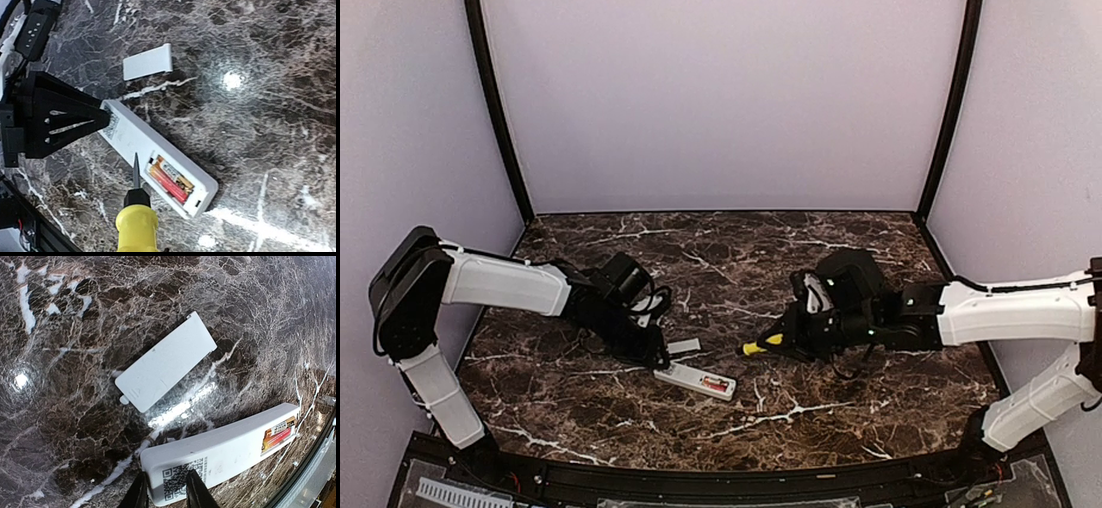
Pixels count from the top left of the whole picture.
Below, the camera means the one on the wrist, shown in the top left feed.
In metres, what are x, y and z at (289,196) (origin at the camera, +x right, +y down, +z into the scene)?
(0.086, 0.049, 0.183)

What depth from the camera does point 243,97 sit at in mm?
207

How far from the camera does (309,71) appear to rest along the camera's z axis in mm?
174

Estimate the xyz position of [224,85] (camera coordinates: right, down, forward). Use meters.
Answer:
(0.044, -0.032, 0.217)

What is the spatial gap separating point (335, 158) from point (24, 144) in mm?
239

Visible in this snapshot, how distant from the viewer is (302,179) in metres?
0.177

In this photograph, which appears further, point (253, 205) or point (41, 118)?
point (41, 118)

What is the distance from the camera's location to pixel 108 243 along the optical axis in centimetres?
31.2

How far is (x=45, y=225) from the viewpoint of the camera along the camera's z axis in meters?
0.421

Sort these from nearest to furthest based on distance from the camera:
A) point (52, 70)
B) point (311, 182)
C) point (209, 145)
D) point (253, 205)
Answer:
1. point (311, 182)
2. point (253, 205)
3. point (209, 145)
4. point (52, 70)

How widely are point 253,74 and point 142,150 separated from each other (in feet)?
0.373

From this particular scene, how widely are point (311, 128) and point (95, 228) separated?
0.892 ft

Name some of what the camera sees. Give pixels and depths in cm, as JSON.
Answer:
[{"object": "remote", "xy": [128, 133], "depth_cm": 25.6}]

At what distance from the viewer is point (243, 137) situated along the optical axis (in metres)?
0.207

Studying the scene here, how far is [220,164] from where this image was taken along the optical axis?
8.63 inches

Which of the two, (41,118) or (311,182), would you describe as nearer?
(311,182)

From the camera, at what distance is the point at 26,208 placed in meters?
0.454

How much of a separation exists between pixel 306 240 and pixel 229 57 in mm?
149
